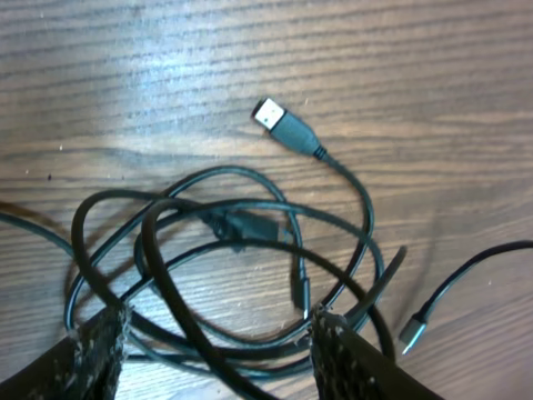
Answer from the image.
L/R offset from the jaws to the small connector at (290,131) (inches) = right: 1.5
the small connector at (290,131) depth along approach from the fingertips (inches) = 4.9
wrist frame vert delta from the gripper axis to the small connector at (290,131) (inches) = up: 0.7
